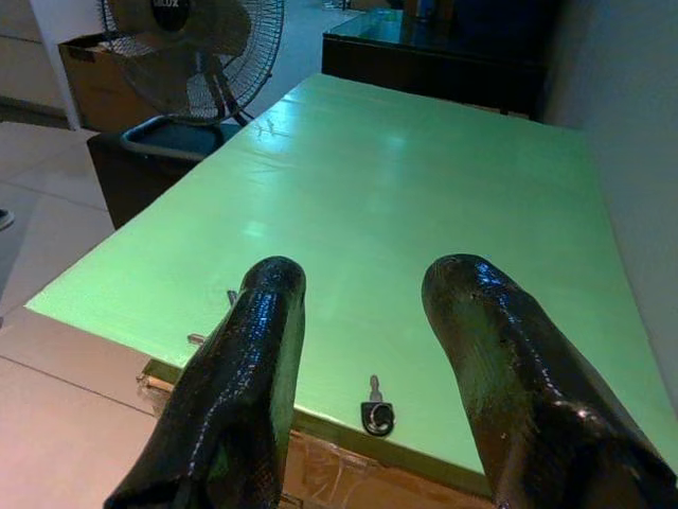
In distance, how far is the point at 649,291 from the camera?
38.0 centimetres

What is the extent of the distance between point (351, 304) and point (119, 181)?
0.893 m

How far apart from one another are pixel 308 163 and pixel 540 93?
2.233 ft

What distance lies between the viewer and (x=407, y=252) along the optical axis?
0.393 meters

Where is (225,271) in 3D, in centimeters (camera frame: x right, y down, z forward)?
(-9.4, 1.8, 35.2)

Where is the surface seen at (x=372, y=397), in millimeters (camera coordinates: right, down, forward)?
(21, 95, 278)

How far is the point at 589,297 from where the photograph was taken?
374 mm

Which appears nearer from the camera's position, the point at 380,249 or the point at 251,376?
the point at 251,376

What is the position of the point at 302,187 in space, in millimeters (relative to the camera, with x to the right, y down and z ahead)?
(-40, -67, 460)

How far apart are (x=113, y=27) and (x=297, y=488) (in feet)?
3.180

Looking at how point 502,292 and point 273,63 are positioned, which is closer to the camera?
point 502,292

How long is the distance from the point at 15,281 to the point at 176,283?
96.0cm

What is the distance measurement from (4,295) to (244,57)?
78.2cm

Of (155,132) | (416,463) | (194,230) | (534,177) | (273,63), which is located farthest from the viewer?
(155,132)

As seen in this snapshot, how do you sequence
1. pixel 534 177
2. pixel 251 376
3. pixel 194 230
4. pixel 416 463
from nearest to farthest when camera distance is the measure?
1. pixel 251 376
2. pixel 416 463
3. pixel 194 230
4. pixel 534 177

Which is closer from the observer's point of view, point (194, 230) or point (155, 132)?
point (194, 230)

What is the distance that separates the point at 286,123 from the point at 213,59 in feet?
1.443

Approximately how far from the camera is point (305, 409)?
270 mm

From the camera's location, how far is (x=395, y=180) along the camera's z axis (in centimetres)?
48.8

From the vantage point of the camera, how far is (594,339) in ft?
1.104

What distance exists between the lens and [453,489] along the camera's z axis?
251 mm

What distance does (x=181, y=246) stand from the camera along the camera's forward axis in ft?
1.214

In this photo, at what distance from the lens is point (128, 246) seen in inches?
14.33
